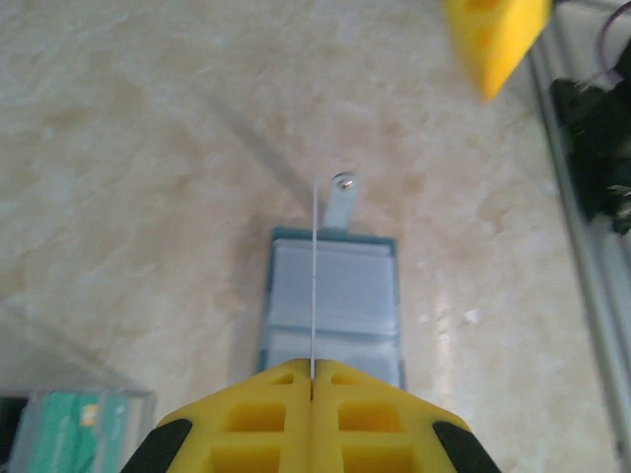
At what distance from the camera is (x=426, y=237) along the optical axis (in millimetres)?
341

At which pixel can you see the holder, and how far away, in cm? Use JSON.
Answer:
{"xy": [335, 296], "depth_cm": 29.5}

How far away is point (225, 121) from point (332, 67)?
14.6 cm

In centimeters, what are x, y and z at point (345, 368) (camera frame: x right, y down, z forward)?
(0.8, 2.8, 8.6)

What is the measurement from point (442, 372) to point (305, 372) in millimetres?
236

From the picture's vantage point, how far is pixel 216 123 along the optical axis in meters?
0.374

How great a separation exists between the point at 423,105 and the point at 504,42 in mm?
315

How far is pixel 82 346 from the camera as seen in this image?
263mm

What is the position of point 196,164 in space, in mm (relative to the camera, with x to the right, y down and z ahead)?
(-101, -68, 348)

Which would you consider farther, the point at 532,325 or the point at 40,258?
the point at 532,325

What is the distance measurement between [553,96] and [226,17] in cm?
40.0

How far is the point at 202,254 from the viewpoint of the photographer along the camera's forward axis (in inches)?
12.09

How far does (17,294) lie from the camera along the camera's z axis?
0.898 ft

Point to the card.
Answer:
(314, 276)

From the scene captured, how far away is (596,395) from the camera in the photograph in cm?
29.2

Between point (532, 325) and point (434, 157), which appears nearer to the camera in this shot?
point (532, 325)

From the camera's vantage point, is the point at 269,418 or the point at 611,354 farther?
the point at 611,354

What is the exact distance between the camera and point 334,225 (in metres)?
0.330

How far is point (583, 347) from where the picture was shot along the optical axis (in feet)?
1.015
